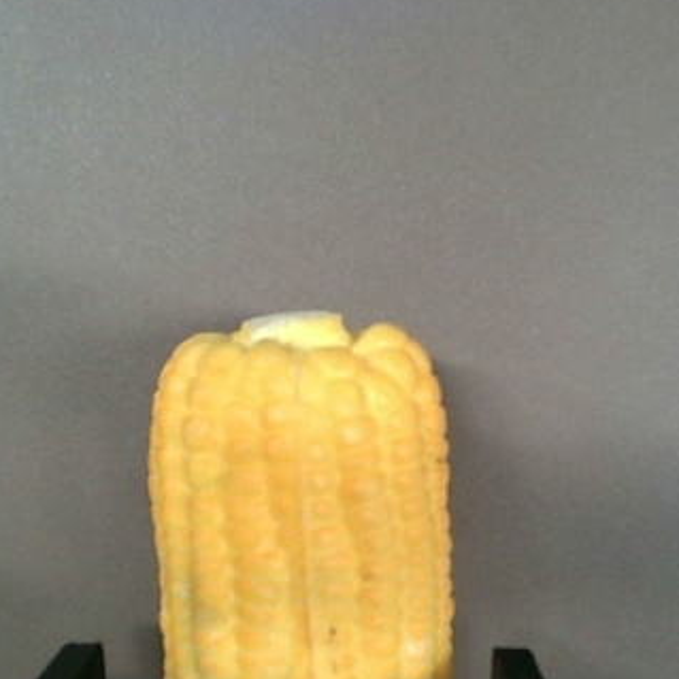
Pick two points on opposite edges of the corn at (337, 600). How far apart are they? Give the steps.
Physical size ≈ 4.8 cm
Edges: (160, 607), (452, 596)
Size in pixels = √((452 − 160)² + (607 − 596)²) = 292 px
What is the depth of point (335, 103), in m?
0.159
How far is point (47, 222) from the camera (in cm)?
16.0
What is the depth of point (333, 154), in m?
0.160
